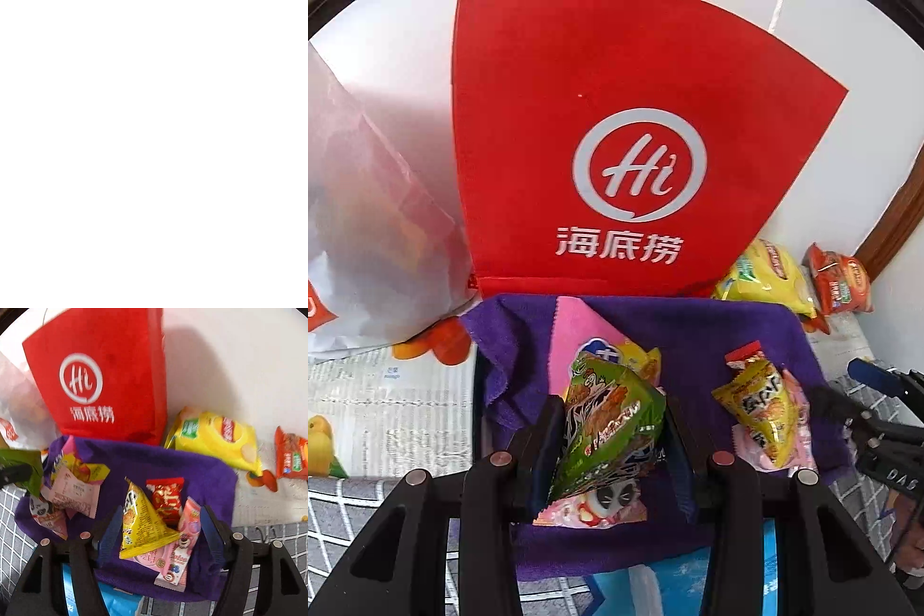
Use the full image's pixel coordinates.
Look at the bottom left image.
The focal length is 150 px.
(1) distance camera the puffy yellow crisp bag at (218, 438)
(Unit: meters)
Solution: About 0.234 m
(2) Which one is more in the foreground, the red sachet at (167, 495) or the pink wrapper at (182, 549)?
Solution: The pink wrapper
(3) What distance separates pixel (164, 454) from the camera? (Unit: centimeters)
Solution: About 23.3 cm
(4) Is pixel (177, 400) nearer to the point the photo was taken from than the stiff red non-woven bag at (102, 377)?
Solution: No
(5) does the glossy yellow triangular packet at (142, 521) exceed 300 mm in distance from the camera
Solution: No
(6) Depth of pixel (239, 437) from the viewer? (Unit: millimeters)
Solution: About 237 mm
